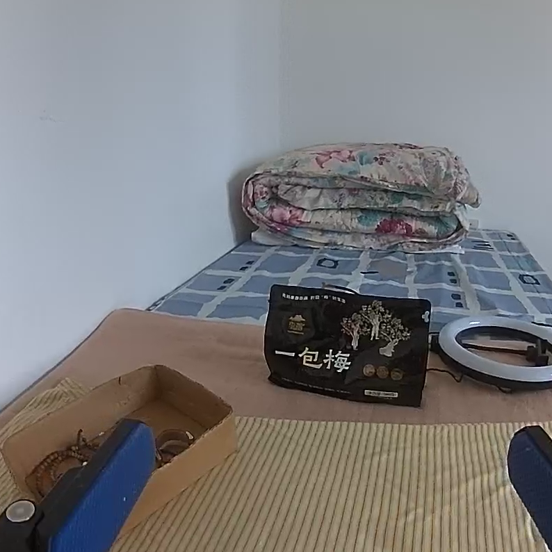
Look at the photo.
For the black snack bag near (337, 343), the stationary target, which direction must the box near (156, 393) be moved horizontally in the image?
(1) right
(2) left
Answer: 1
Please say whether the black snack bag near (337, 343) is narrow enough for gripper fingers that open to 0.3 meters.
(1) No
(2) Yes
Answer: 2
